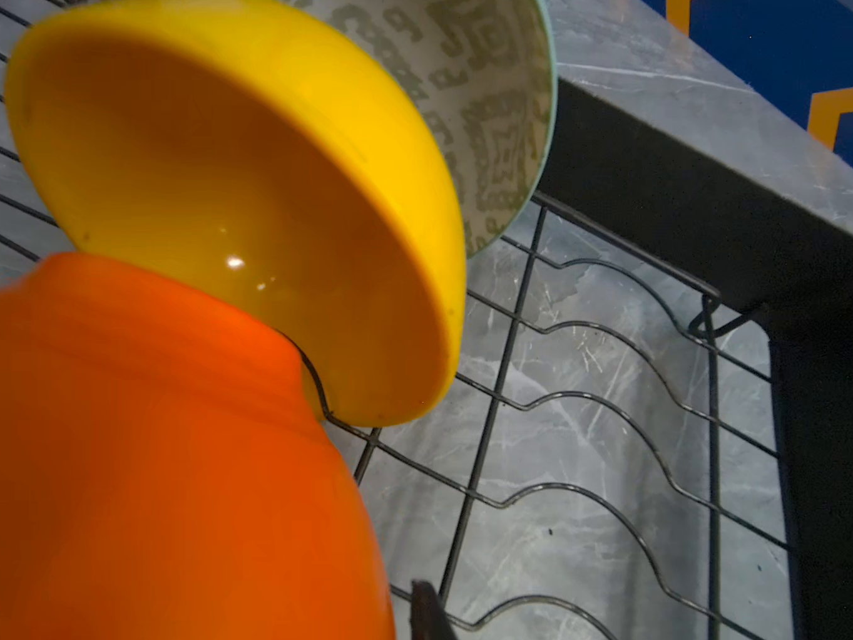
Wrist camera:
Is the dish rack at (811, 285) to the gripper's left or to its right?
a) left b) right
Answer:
b)
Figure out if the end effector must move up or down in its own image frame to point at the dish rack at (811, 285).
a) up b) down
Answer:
a)
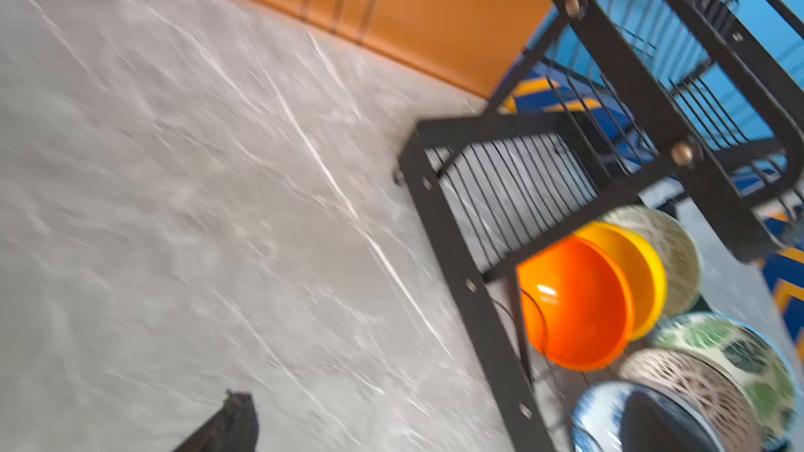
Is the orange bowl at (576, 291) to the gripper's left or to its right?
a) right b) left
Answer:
a)
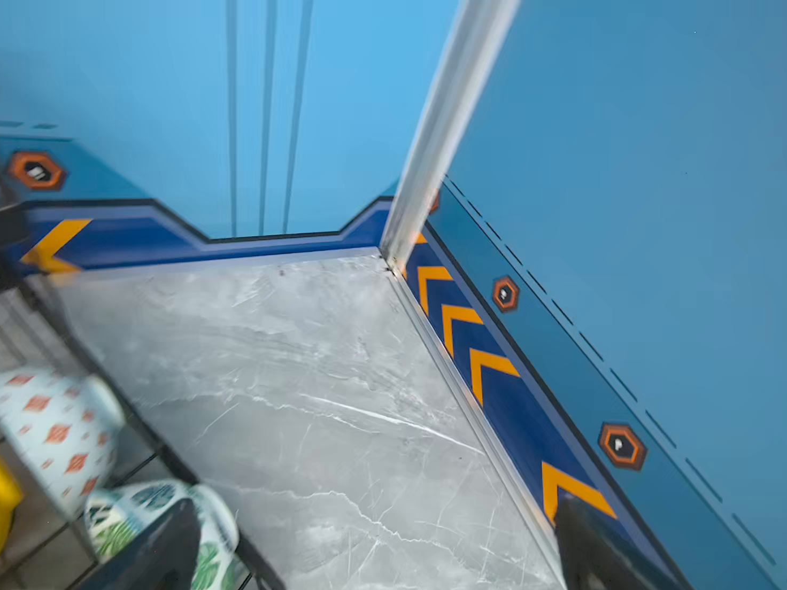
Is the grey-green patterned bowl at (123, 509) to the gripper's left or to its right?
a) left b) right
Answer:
a)
